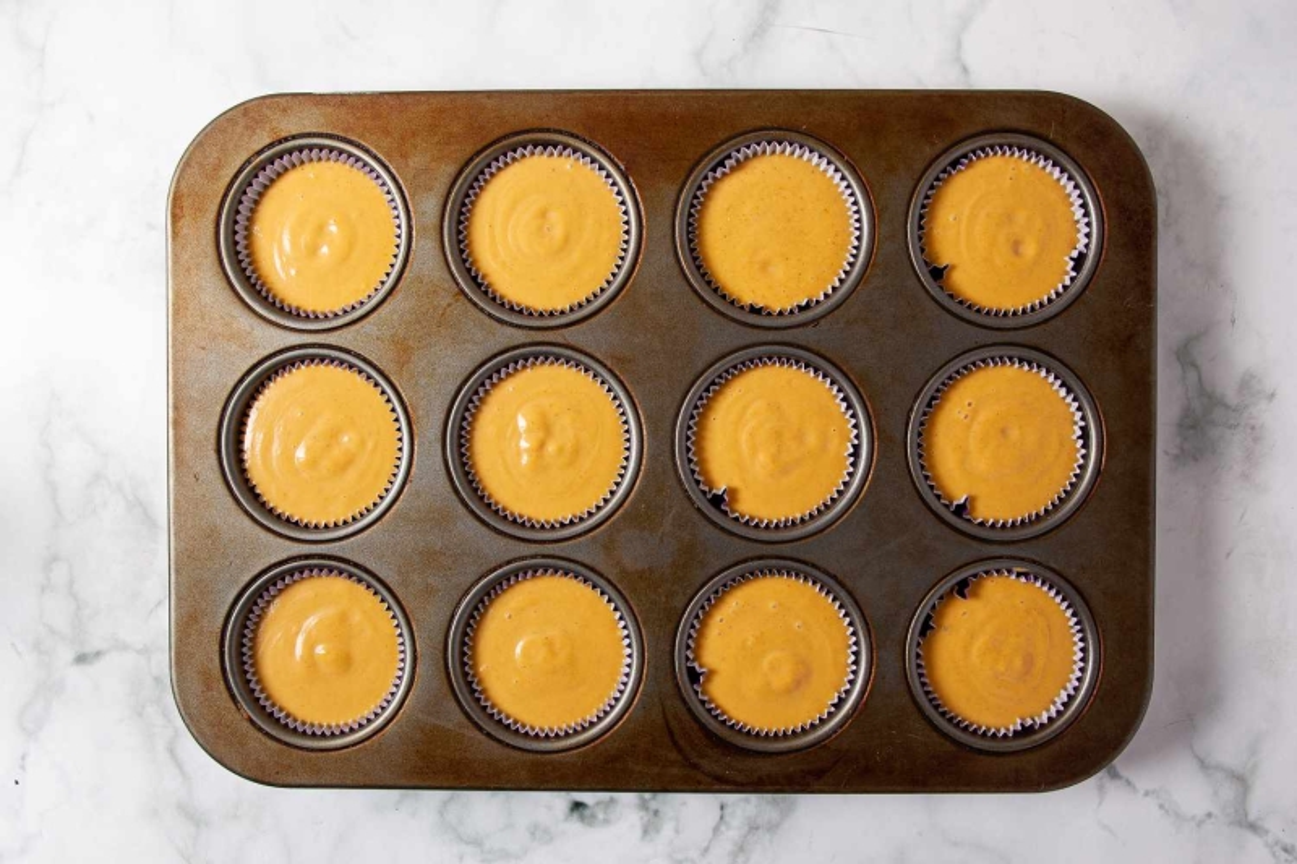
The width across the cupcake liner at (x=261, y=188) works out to six centimetres.
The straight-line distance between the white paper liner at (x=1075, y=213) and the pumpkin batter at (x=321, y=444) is twenty-eight centimetres.
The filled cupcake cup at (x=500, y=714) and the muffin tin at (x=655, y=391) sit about thirteen centimetres from each other.
